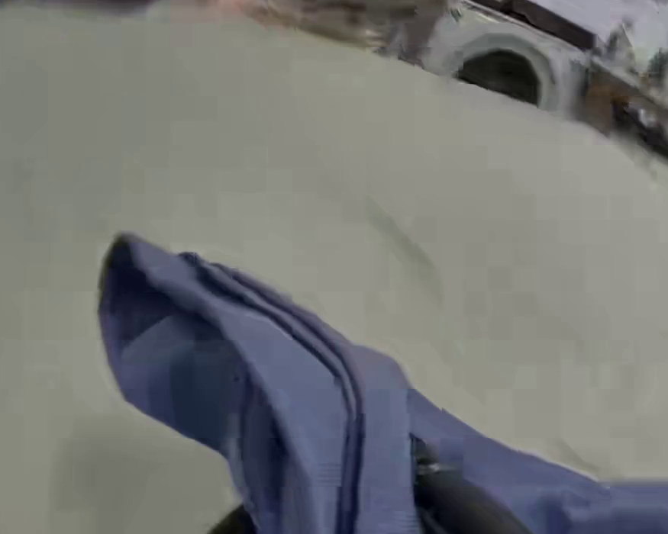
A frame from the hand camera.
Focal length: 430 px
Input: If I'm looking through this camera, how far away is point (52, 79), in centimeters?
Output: 41.3
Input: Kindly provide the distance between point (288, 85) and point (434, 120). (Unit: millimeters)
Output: 234
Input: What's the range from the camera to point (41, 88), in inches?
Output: 15.5
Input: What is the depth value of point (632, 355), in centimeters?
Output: 31.5
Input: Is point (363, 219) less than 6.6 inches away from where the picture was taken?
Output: no
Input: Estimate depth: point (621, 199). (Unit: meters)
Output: 0.631
